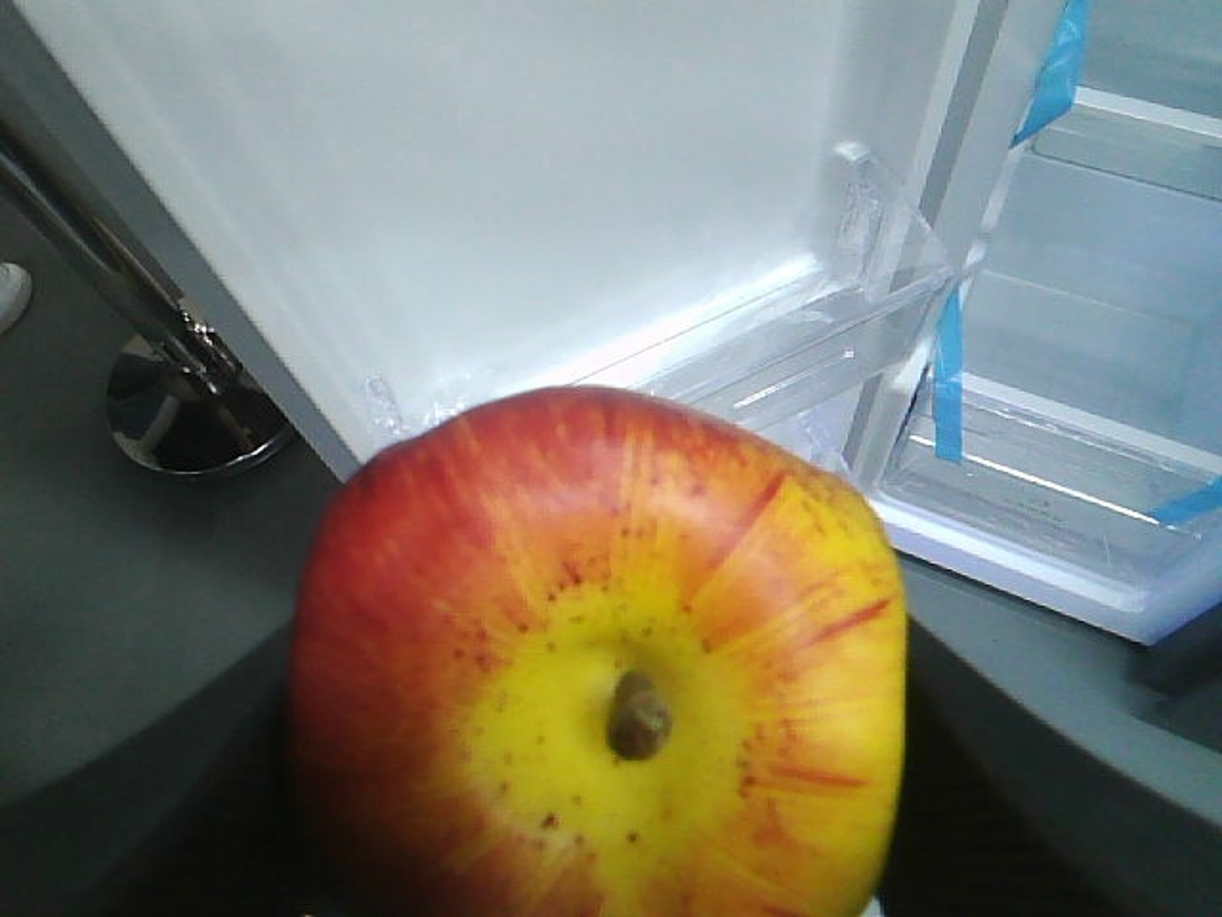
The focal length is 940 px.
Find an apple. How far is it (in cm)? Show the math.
Location: (600, 631)
Edge pixels: (293, 651), (904, 651)
Span in pixels = 904 - 293 = 611 px
Physical span ≈ 5.9 cm
Distance = focal length · physical span / span in pixels = 940 · 5.9 / 611 = 9.1 cm
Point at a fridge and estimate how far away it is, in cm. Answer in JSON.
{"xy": [783, 218], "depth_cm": 49.8}
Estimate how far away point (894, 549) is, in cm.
114.5
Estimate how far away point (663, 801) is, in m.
0.08
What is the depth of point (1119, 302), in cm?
113.1
